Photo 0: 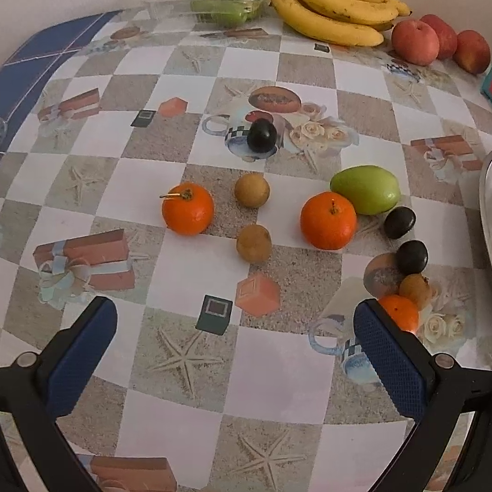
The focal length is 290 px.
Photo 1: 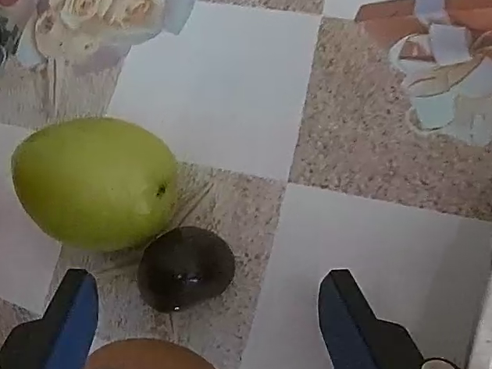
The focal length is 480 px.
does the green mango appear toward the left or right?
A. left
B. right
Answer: A. left
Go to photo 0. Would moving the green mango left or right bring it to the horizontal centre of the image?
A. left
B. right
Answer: A. left
